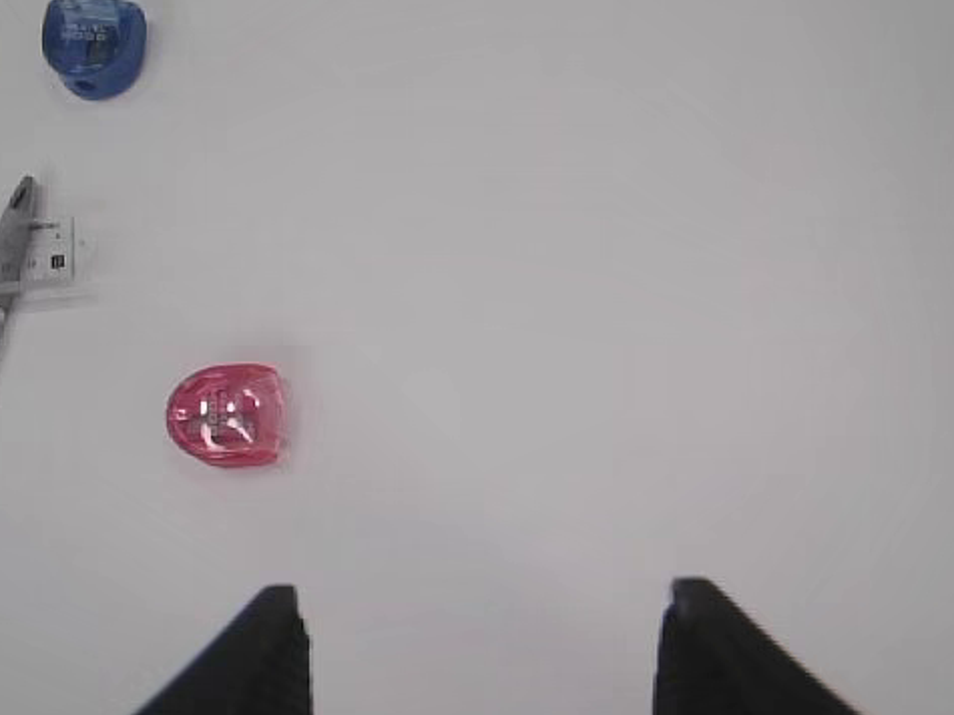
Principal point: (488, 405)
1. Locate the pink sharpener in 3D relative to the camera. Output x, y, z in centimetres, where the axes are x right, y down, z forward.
(-9.6, 0.5, 36.0)
